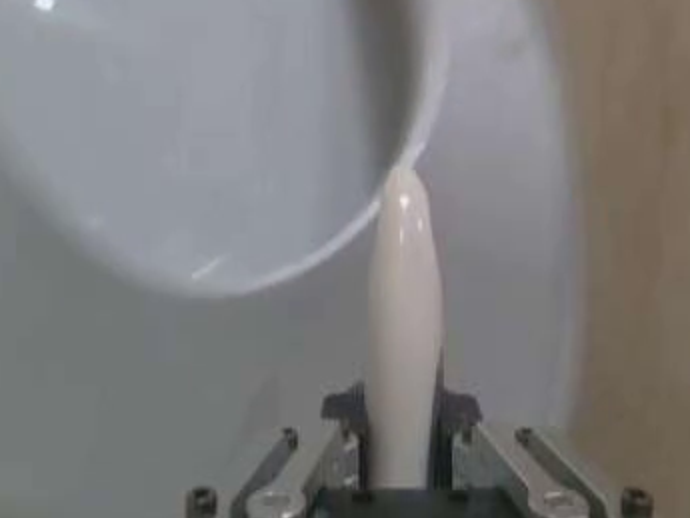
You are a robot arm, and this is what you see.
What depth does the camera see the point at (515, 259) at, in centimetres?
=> Roughly 30.4 centimetres from the viewpoint.
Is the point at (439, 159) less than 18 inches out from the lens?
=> Yes.
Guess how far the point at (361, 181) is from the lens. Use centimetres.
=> Roughly 33.1 centimetres from the viewpoint.
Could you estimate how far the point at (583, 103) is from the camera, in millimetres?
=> That's 684 millimetres.
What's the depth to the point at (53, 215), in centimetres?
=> Depth: 20.2 centimetres.
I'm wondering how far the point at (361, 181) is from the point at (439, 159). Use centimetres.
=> Around 6.2 centimetres.
